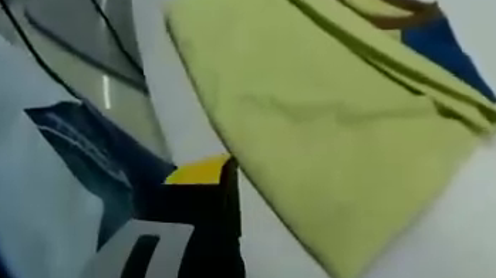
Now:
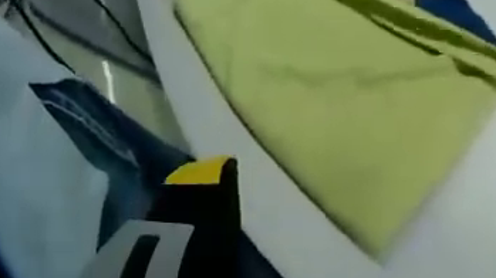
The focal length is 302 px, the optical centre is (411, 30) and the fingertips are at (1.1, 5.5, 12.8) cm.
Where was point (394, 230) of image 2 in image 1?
[364, 265]
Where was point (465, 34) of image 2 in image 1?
[447, 76]
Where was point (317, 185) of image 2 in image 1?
[294, 216]
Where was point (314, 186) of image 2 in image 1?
[292, 217]
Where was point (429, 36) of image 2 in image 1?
[412, 76]
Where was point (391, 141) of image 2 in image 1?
[367, 180]
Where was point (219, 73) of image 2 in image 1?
[206, 95]
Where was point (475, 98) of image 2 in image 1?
[453, 141]
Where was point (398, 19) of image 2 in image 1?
[382, 56]
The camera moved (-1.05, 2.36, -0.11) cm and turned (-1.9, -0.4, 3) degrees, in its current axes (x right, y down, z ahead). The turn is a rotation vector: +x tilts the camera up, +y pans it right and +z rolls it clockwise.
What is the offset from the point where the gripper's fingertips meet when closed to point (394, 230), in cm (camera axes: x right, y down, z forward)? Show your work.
Match in image 1: (364, 265)
Lens distortion: too large to triangulate
Depth by eye: about 15.2 cm
Right of the camera: about -1.0 cm
Down from the camera: about 12.0 cm
Offset = (right, down, depth) - fingertips = (-1.0, 12.0, 15.2) - (1.1, 5.5, 12.8) = (-2.1, 6.5, 2.4) cm
Is that point where the fingertips would close? no
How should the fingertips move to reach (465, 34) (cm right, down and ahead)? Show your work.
Match in image 1: (447, 76)
Lens distortion: small
With the camera's turn undone = (447, 76) rotated by (1.9, 0.4, -3) degrees = (451, 64)
Parallax in y = 64 - 34 = 30 px
Pixels from centre = 64 - 30 = 34 px
Depth = (focal length * move down - pixels from centre * move ahead) / parallax = (302 * 2.36 - 34 * (-0.11)) / 30 = (712.72 - (-3.74)) / 30 = 716.46 / 30 = 23.9 cm
Right of the camera = (x - centre x) * depth / focal length = (465 - 411) * 23.9 / 302 = 4.3 cm
Down from the camera = (y - centre y) * depth / focal length = (34 - 30) * 23.9 / 302 = 0.3 cm
Offset = (right, down, depth) - fingertips = (4.3, 0.3, 23.9) - (1.1, 5.5, 12.8) = (3.2, -5.2, 11.1) cm
Is that point where the fingertips would close? no
